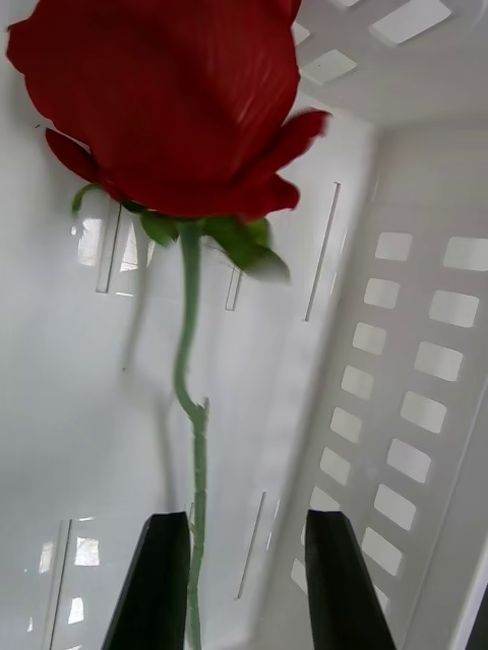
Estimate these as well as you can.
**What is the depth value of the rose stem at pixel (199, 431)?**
198mm.

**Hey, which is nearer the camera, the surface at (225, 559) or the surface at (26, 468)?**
The surface at (26, 468).

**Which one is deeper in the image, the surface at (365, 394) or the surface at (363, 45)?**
The surface at (365, 394).

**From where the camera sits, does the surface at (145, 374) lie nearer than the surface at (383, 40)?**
Nope.

